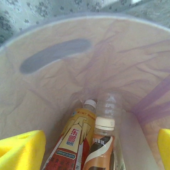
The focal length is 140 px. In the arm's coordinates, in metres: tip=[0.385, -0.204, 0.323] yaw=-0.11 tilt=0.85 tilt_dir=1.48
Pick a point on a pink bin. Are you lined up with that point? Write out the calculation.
Pink bin: at (132, 71)
Where the gripper would land, going straight down: (102, 141)
Error right in the picture ≈ 0.044 m
Error up in the picture ≈ 0.093 m
Picture right, in the arm's axes = (cos(yaw), sin(yaw)) = (cos(-0.11), sin(-0.11)) = (0.994, -0.110)
Picture up, in the arm's axes = (-sin(yaw), cos(yaw)) = (0.110, 0.994)
Move = error right × picture right + error up × picture up = 0.044 × (0.994, -0.110) + 0.093 × (0.110, 0.994) = (0.054, 0.088) m
New position = tip + move = (0.385, -0.204) + (0.054, 0.088) = (0.439, -0.116) m
Distance to move = √(0.054² + 0.088²) = 0.103 m
Lined up (within 0.02 m)? 0.103 ≥ 0.02, so no
